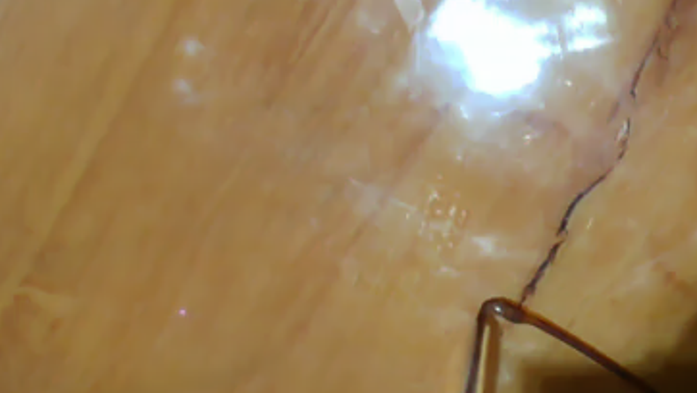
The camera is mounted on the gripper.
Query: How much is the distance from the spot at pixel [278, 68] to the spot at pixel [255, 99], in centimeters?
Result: 1.3 cm.
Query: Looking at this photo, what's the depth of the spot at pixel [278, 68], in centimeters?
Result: 29.6 cm.
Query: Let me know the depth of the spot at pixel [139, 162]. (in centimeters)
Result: 31.3 cm.
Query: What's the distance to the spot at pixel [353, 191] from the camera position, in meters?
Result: 0.290 m.
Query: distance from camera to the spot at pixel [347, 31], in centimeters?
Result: 28.8 cm.
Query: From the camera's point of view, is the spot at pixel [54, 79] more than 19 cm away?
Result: Yes.
